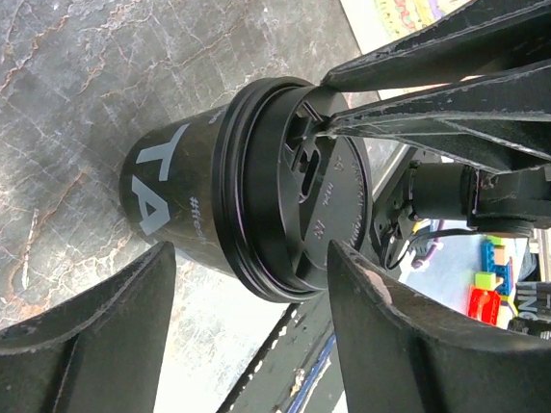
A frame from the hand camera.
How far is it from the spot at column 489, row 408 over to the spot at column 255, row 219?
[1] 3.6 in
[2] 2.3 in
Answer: 1
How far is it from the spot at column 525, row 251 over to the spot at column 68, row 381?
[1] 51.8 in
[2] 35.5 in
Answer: 1
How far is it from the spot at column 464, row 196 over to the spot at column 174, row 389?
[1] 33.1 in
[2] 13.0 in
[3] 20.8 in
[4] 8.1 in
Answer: 2
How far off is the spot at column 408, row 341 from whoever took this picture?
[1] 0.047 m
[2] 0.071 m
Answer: 2
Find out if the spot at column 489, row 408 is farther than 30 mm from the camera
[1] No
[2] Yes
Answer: 2
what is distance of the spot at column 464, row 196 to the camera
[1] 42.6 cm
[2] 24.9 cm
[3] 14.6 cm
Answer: 1
